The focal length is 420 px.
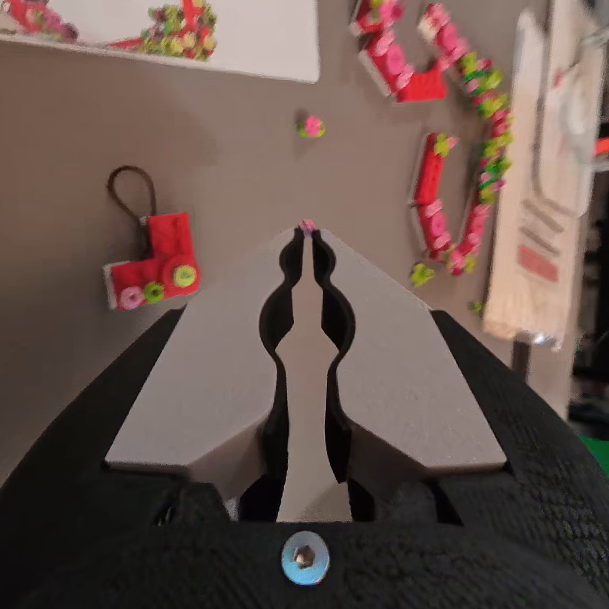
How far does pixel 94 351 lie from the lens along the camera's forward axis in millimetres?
159

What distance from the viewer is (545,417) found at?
2.88 inches

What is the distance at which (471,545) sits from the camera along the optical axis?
54 millimetres

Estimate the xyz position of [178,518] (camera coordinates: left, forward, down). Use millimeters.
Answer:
(18, 61, 29)

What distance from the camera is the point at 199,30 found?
0.165 metres

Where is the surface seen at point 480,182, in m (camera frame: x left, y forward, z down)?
(-0.137, 0.316, -0.098)

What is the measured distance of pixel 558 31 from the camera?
0.394 m

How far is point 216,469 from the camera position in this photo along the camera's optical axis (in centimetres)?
6.9

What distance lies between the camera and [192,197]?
17.5 centimetres

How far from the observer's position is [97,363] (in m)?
0.161

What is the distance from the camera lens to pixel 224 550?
54mm

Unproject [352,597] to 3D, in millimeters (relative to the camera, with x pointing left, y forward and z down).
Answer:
(-5, 50, 32)
